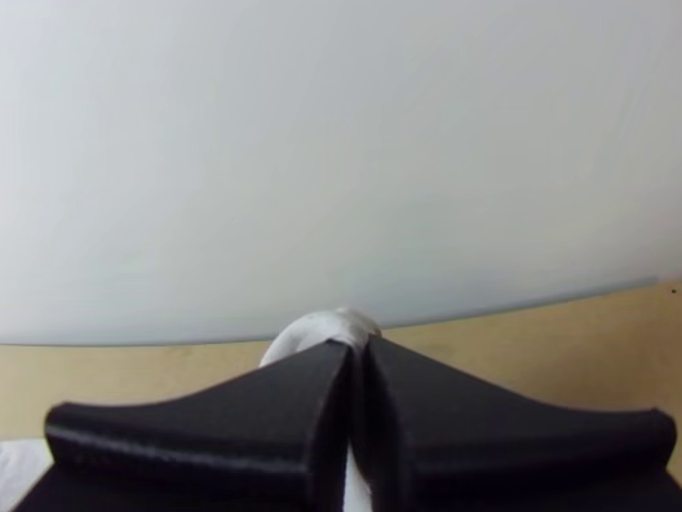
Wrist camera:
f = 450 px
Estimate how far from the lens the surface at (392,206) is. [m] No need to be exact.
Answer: Estimated at 0.45 meters.
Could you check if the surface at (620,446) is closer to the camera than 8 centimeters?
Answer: Yes.
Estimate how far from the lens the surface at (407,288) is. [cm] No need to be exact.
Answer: Looks like 50 centimeters.
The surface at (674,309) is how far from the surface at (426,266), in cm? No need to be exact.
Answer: Approximately 29 centimeters.
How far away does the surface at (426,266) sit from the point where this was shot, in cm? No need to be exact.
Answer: Maybe 48 centimeters.
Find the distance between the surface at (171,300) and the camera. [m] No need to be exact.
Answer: 0.53 meters from the camera.
